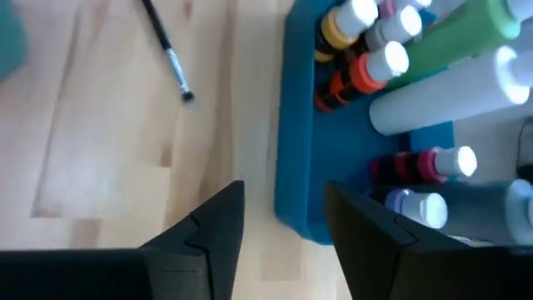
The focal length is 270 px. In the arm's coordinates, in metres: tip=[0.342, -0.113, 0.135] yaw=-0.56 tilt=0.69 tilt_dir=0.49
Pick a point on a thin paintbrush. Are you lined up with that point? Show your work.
Thin paintbrush: at (187, 97)
Going straight down, the gripper lands at: (214, 202)
Gap right in the image ~ -0.031 m
Gap up in the image ~ 0.090 m
Image right, in the arm's axes = (cos(yaw), sin(yaw)) = (cos(-0.56), sin(-0.56)) = (0.847, -0.531)
Image up, in the arm's axes = (-sin(yaw), cos(yaw)) = (0.531, 0.847)
Move = gap right * image right + gap up * image up = -0.031 * (0.847, -0.531) + 0.090 * (0.531, 0.847) = (0.022, 0.093) m
New position = tip + move = (0.342, -0.113) + (0.022, 0.093) = (0.364, -0.020) m
Distance to move = sqrt(0.022**2 + 0.093**2) = 0.096 m
Lined up (within 0.02 m)? 0.096 >= 0.02, so no
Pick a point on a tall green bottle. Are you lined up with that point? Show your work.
Tall green bottle: at (480, 26)
Going straight down, the gripper lands at: (214, 202)
Gap right in the image ~ 0.194 m
Gap up in the image ~ 0.148 m
Image right, in the arm's axes = (cos(yaw), sin(yaw)) = (cos(-0.56), sin(-0.56)) = (0.847, -0.531)
Image up, in the arm's axes = (-sin(yaw), cos(yaw)) = (0.531, 0.847)
Move = gap right * image right + gap up * image up = 0.194 * (0.847, -0.531) + 0.148 * (0.531, 0.847) = (0.243, 0.022) m
New position = tip + move = (0.342, -0.113) + (0.243, 0.022) = (0.585, -0.091) m
Distance to move = sqrt(0.243**2 + 0.022**2) = 0.244 m
Lined up (within 0.02 m)? 0.244 >= 0.02, so no
